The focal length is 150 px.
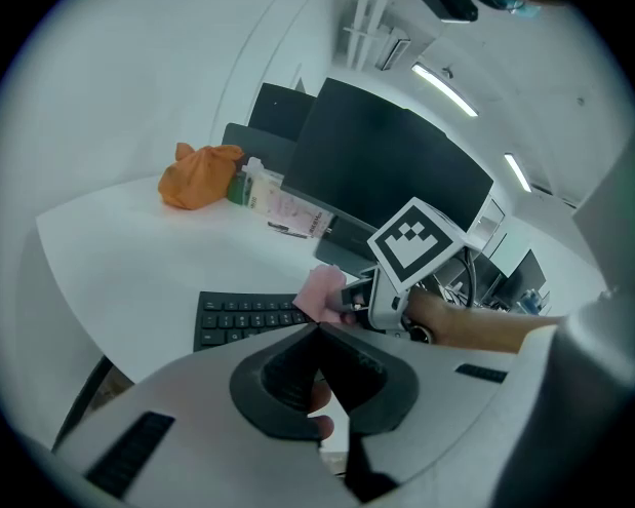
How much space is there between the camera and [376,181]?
0.345 metres

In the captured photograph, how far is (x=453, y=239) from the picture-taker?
0.299ft

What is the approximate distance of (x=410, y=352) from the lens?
0.063 m

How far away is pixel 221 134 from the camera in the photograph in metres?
0.666

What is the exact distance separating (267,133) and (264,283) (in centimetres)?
49.2

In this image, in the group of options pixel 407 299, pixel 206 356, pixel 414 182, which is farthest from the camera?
pixel 414 182

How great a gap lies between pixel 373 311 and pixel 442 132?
453 mm

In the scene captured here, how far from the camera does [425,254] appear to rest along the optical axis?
10.6 cm

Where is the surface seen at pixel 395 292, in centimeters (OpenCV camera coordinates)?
(6.5, 3.3, 12.0)

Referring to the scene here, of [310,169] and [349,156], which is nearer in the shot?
[349,156]

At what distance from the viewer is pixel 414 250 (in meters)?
0.114

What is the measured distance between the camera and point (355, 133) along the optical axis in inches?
11.95

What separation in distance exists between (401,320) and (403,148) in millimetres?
382

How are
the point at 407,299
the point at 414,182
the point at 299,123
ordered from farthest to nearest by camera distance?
the point at 299,123, the point at 414,182, the point at 407,299

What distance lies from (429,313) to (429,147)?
0.395 m

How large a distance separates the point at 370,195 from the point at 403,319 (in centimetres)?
32.2

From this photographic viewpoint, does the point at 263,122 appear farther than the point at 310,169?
Yes

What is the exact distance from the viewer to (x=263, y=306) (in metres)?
0.197

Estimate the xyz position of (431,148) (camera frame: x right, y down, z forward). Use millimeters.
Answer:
(280, -257, 283)

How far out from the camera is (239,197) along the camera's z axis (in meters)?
0.465

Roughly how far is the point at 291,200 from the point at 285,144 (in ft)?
0.675

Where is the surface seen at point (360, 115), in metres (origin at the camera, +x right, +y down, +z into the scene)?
(0.102, -0.324, 0.282)
